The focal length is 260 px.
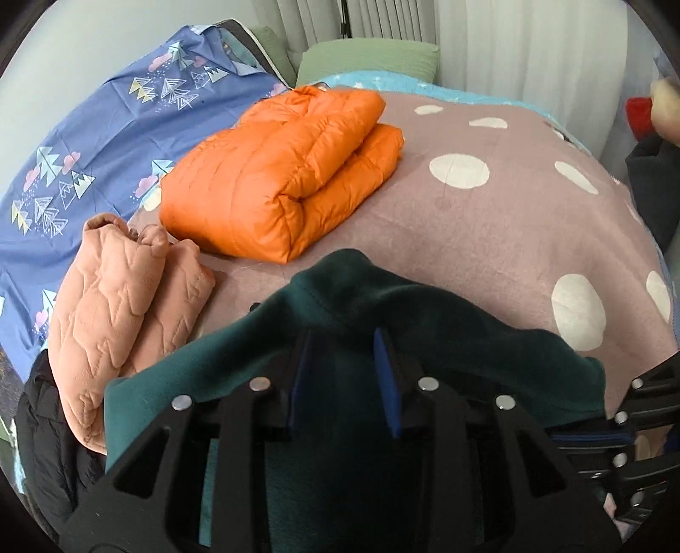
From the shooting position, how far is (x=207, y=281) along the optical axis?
0.21 m

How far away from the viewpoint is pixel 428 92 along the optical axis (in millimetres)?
529

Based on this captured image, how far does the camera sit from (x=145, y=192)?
1.916 feet

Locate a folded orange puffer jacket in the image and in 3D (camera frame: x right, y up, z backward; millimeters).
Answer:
(281, 179), at (-48, 77, -204)

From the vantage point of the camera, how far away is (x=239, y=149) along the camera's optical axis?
25.0 centimetres

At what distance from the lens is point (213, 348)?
120mm

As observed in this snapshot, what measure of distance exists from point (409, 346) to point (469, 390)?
0.130ft

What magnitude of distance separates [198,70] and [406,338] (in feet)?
3.34

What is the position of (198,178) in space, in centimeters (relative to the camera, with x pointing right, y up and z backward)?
(-17.2, 11.5, -27.2)

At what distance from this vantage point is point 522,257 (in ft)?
0.62

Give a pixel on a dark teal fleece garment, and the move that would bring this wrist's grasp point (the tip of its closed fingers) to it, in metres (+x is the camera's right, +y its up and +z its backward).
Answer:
[425,323], offset (0.047, 0.007, -0.002)

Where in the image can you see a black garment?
[46, 434]

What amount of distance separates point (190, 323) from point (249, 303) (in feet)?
0.20

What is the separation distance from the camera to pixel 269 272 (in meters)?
0.23

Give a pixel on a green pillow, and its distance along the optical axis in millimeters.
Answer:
[365,55], 640 millimeters

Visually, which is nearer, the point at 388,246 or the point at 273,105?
the point at 388,246

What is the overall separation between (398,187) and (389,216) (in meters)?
0.05

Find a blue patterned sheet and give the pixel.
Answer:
(84, 140)

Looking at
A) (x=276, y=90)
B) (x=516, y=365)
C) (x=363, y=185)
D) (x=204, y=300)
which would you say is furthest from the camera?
(x=276, y=90)

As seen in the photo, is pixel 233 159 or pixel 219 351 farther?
pixel 233 159

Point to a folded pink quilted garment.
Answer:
[114, 306]

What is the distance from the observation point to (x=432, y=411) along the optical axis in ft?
0.21

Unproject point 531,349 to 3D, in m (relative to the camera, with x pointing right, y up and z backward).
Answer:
(0.114, -0.046, -0.117)
